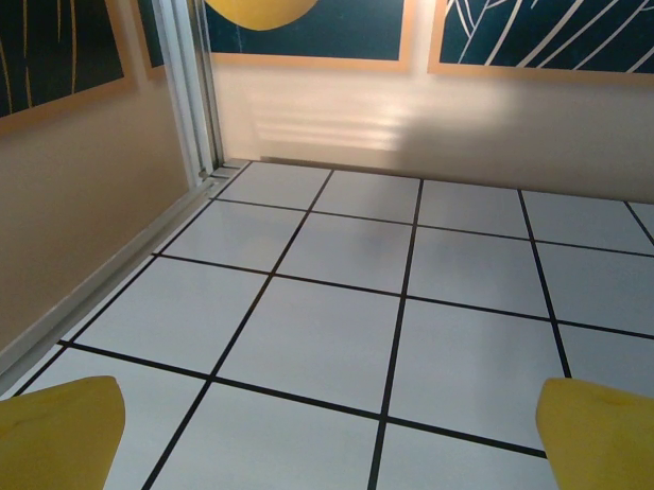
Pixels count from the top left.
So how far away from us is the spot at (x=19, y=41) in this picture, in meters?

0.299 meters

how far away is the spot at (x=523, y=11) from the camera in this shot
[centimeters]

39.1 centimeters

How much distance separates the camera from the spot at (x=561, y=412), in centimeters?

8.6 centimeters

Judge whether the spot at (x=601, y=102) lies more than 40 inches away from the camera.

no

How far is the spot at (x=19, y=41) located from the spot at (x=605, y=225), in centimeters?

49.9 centimeters

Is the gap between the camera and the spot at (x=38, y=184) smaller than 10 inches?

no

